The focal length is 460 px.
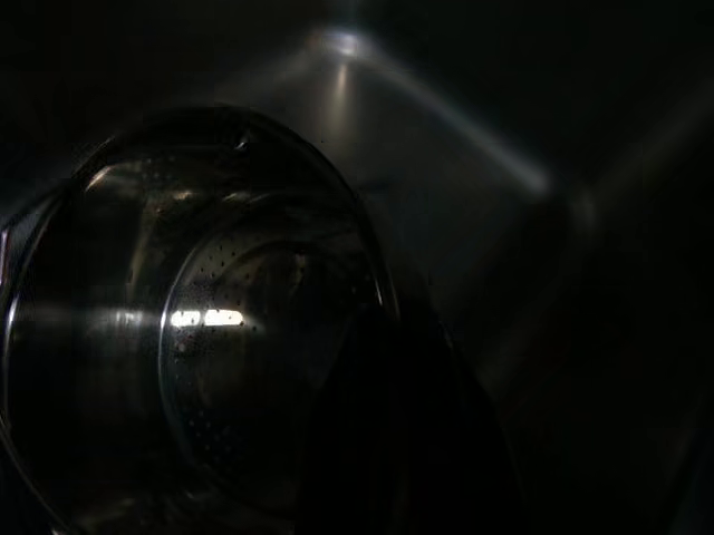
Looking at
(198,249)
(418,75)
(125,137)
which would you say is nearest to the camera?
(125,137)

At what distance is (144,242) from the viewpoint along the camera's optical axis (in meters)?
0.158

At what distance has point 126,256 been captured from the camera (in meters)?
0.158

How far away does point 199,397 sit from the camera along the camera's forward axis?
0.162 metres

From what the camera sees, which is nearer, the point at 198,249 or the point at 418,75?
the point at 198,249

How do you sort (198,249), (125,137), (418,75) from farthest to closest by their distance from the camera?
(418,75) → (198,249) → (125,137)

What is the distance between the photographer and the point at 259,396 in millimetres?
154

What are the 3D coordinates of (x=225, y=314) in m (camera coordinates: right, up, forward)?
(-0.048, -0.021, 0.163)

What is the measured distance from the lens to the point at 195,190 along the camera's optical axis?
5.89 inches

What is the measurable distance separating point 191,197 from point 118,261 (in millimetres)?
35

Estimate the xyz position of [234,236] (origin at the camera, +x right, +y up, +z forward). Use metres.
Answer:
(-0.044, 0.007, 0.160)

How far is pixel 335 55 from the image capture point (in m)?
0.409

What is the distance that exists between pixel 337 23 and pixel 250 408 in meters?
0.350

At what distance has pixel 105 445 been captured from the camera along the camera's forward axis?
0.149 metres

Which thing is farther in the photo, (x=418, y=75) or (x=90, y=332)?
(x=418, y=75)

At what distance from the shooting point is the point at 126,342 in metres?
0.164

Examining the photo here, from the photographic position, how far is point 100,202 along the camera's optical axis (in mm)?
145

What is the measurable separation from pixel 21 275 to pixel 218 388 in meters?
0.070

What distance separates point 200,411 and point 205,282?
46 millimetres

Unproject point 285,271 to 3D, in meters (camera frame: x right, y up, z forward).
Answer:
(-0.026, -0.005, 0.156)

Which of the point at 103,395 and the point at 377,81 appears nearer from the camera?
the point at 103,395

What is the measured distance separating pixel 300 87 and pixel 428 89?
0.112m

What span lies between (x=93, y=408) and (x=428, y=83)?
1.150 feet
